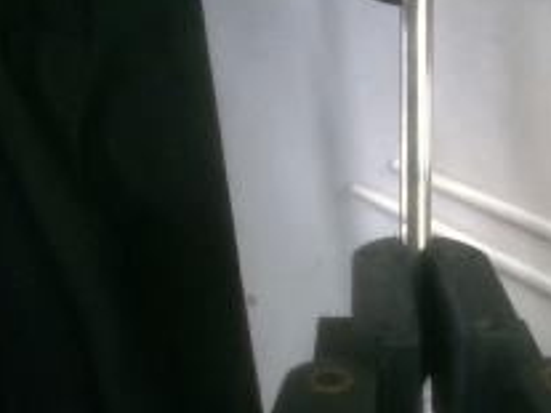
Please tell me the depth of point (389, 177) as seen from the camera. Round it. The camera is separated from point (389, 177) by 17 cm.
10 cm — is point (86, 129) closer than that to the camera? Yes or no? No
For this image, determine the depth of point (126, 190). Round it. Point (126, 190) sits 24 cm from the camera.
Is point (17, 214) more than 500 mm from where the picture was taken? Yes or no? No
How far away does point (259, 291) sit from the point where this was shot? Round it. Point (259, 291) has a depth from the camera of 17 cm.
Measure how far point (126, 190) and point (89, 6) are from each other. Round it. The 3D distance between point (126, 190) and point (89, 6) comes to 9 cm.
